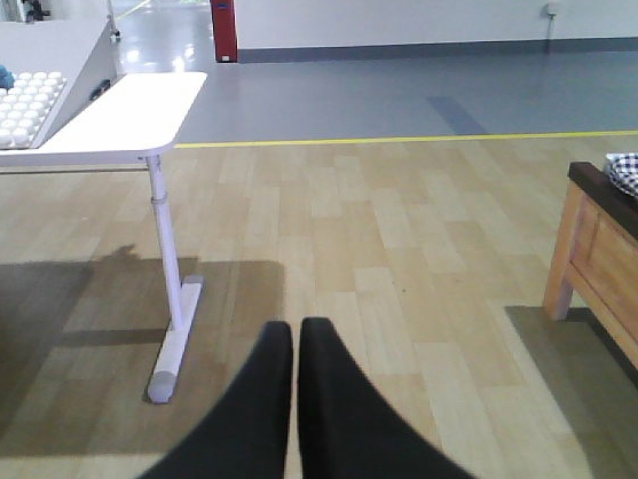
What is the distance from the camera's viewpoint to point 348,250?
6.056 ft

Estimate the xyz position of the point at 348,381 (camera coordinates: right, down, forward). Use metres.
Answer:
(0.004, 0.021, 0.084)

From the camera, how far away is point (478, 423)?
1.211m

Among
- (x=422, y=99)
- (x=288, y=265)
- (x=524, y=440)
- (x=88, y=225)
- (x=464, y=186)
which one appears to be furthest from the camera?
(x=422, y=99)

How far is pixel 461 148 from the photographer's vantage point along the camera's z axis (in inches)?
110.37

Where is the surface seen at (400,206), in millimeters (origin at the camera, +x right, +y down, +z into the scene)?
(304, -122, 2129)

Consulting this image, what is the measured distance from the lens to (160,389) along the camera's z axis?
1264mm

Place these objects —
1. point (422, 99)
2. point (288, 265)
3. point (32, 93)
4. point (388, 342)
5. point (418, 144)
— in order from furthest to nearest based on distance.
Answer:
point (422, 99), point (418, 144), point (288, 265), point (388, 342), point (32, 93)

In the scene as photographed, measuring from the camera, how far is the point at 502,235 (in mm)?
2055

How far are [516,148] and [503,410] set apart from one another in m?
1.849

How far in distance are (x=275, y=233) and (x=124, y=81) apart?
2.547 feet

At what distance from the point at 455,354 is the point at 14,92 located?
1132 millimetres

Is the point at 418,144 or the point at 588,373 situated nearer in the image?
the point at 588,373

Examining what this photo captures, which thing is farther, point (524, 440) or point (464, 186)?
point (464, 186)

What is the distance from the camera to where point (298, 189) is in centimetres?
228.5

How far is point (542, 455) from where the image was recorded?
1248 millimetres

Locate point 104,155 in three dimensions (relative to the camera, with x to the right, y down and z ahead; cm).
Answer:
(-38.7, -15.2, 100.8)

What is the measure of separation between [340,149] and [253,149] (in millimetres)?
421

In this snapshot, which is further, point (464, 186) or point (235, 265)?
point (464, 186)

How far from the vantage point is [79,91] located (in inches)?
47.49

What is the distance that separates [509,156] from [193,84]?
5.931 ft

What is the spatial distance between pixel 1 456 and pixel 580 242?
1450 mm

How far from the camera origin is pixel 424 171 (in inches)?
100.77
